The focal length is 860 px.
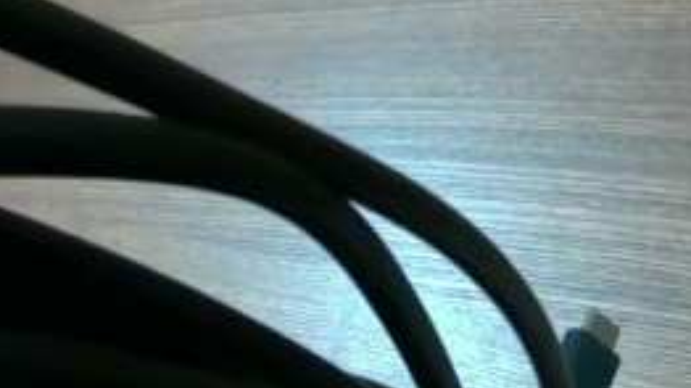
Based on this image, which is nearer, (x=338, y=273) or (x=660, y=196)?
(x=660, y=196)

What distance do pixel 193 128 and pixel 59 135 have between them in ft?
0.03

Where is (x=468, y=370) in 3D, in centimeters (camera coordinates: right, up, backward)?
(4.2, -5.9, -28.1)

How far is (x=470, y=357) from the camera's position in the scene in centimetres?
28.2

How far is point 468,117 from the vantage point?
12.48 inches

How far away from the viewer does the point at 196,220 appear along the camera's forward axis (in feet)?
1.25

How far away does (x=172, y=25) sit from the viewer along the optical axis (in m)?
0.44

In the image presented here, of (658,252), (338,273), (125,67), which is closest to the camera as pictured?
(125,67)

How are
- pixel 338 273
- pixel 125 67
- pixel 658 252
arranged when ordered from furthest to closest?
pixel 338 273
pixel 658 252
pixel 125 67

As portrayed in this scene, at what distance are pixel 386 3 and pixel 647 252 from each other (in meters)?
0.16

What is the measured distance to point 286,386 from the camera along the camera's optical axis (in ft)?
0.24

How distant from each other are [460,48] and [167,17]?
172 mm

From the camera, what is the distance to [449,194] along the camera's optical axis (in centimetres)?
31.0

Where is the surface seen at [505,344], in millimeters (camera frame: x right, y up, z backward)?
(53, -50, -276)

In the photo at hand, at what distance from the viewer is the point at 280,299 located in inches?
13.31

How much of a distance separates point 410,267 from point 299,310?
5.0 cm

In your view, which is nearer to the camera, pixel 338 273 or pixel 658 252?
pixel 658 252

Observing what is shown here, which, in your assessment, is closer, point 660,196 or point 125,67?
point 125,67

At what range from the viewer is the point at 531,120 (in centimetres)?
30.1

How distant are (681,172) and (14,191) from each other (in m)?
0.34

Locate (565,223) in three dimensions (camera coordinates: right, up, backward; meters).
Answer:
(0.074, -0.010, -0.279)

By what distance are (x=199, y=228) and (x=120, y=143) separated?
0.31 meters

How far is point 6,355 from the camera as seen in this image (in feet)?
0.20
